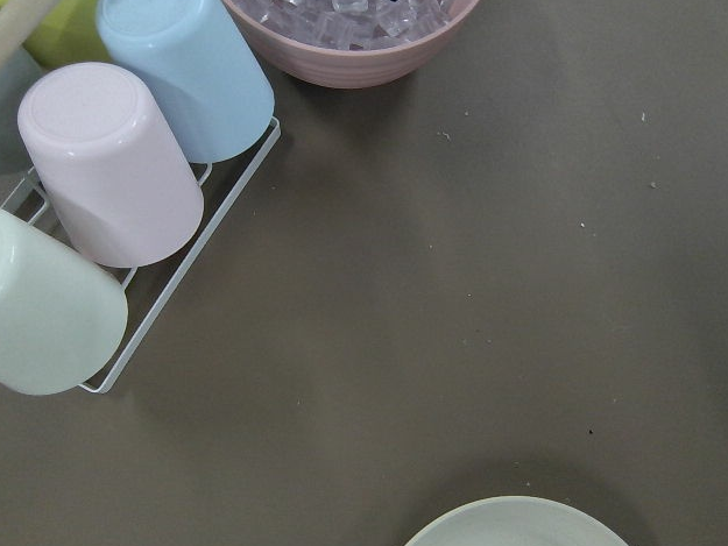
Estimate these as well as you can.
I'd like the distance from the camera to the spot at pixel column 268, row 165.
Around 40.8 cm.
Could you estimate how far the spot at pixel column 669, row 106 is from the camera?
Estimated at 44.7 cm.
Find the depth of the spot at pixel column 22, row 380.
About 25.2 cm.
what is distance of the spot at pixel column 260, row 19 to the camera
It's roughly 36.9 cm from the lens.
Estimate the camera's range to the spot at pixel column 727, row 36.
Its depth is about 47.0 cm.
